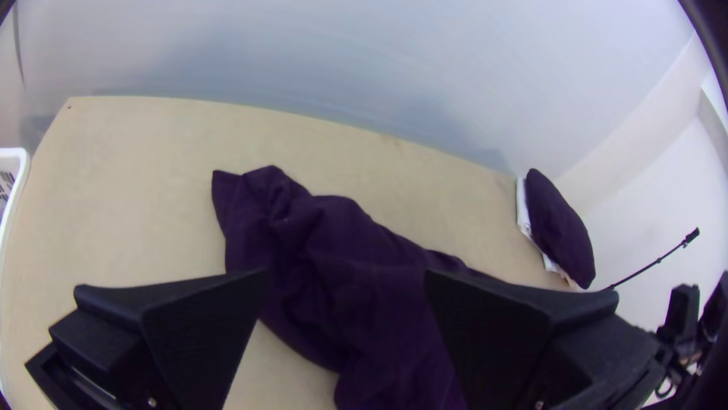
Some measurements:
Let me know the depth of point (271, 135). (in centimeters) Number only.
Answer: 33.9
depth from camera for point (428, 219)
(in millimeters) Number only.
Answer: 379
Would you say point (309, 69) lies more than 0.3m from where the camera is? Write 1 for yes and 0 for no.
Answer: 1
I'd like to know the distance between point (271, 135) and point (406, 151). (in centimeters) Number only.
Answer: 23.0
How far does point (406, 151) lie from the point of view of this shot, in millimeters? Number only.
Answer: 439
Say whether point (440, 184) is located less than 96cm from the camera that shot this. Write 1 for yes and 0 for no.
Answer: 1
